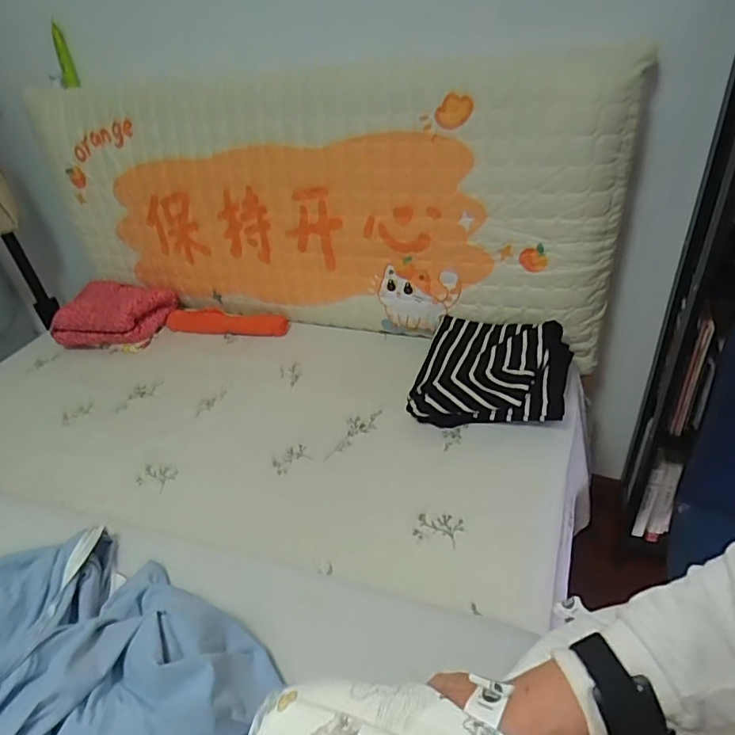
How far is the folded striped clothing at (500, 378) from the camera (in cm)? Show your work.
Edges: (416, 377), (567, 377)
Actual span ~ 31.0 cm
Span in the image = 567 - 416 = 151 px
Focal length ~ 520 px
Distance = focal length * actual span / span in the image = 520 * 31.0 / 151 = 106.8 cm
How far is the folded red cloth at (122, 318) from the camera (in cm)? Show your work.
Edges: (57, 311), (173, 310)
Actual span ~ 32.1 cm
Span in the image = sqrt((173 - 57)**2 + (311 - 310)**2) = 116 px
Distance = focal length * actual span / span in the image = 520 * 32.1 / 116 = 143.9 cm
